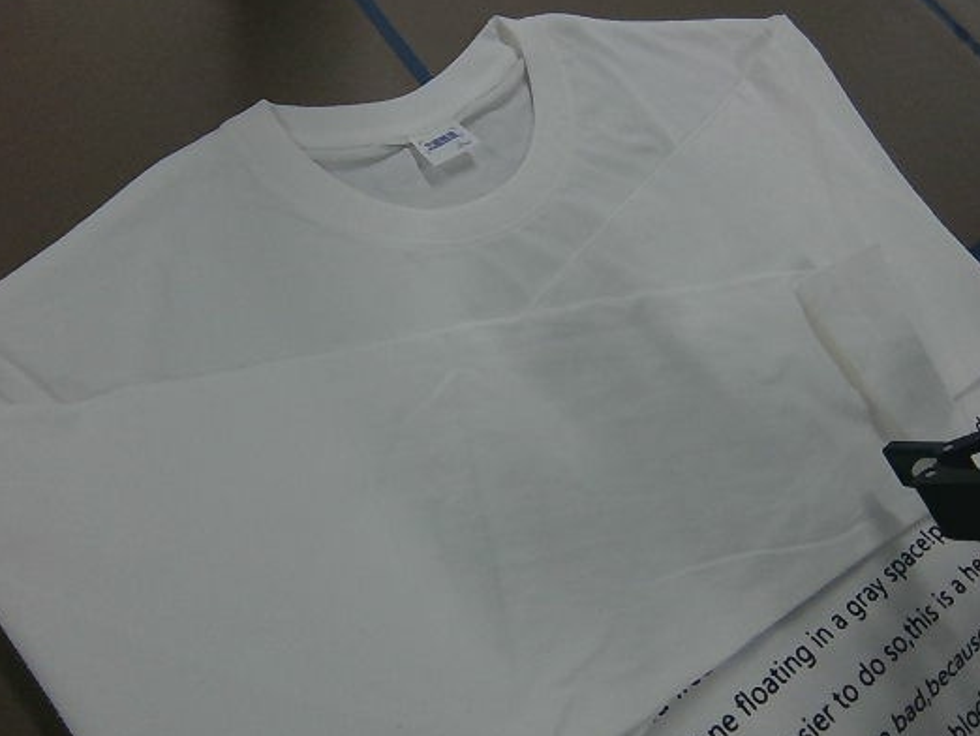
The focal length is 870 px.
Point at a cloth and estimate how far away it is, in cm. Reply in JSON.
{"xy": [361, 464], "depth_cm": 36.5}
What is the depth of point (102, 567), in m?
0.32
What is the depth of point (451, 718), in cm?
32.6
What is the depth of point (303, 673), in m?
0.32
